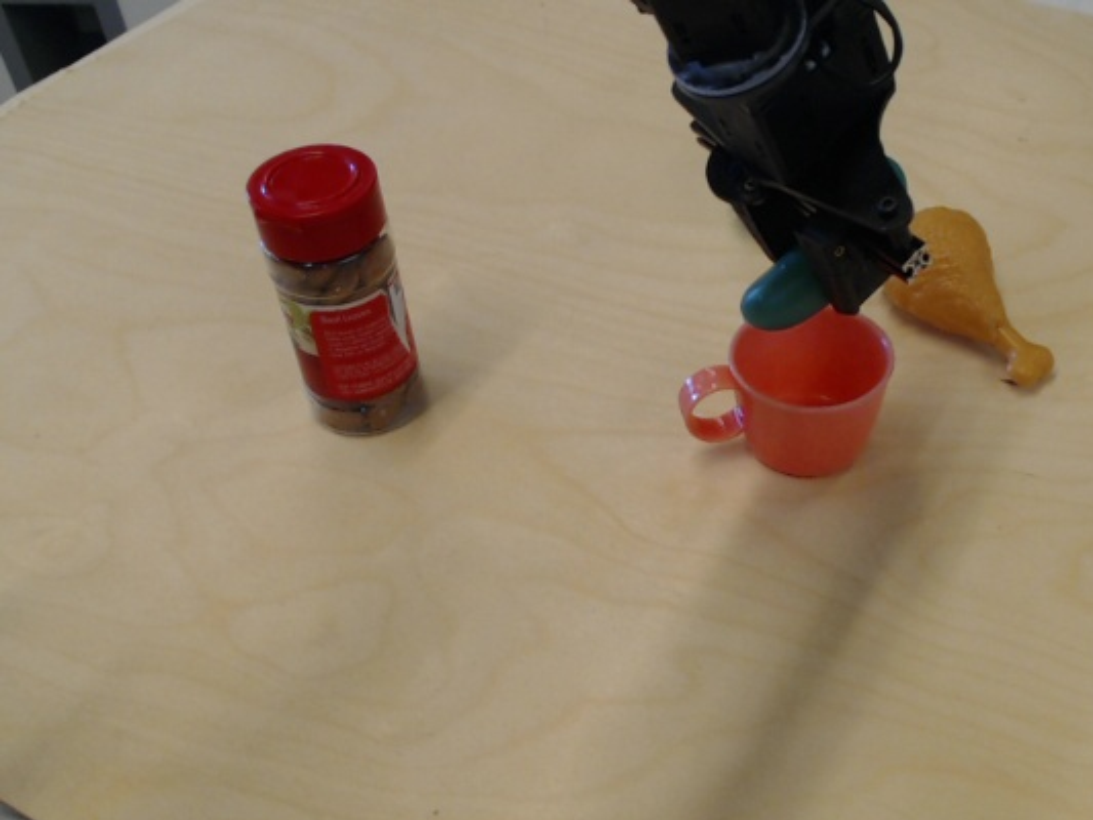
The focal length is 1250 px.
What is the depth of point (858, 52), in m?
0.351
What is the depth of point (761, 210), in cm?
41.5
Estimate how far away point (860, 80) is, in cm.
35.9
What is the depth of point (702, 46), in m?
0.329
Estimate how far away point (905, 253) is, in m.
0.365
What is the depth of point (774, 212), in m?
0.420
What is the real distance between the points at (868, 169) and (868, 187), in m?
0.007
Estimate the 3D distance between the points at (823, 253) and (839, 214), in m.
0.021
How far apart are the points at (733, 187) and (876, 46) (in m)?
0.067
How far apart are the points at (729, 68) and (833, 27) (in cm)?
3.2
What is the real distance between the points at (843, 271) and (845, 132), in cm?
4.2
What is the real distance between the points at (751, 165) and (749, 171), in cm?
0.2
